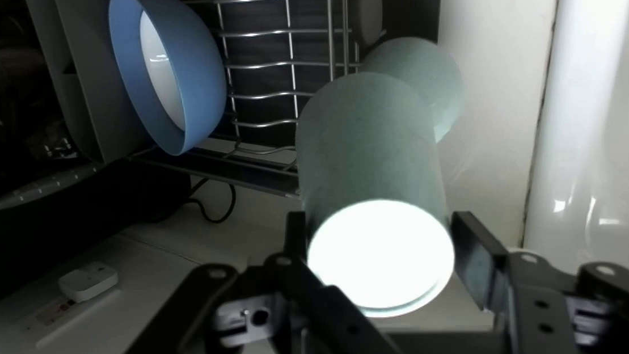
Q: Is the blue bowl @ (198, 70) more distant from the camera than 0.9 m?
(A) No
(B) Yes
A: (A)
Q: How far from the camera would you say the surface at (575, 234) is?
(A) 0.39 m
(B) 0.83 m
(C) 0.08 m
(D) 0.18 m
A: (A)
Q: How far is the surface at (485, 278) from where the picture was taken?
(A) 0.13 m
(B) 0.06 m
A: (A)
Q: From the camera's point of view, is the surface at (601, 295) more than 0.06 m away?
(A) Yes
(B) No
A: (A)
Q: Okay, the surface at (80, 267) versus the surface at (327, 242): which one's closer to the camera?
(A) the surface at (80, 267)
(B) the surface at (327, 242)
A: (B)
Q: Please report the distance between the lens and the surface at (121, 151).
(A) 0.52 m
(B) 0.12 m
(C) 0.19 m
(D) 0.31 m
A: (A)
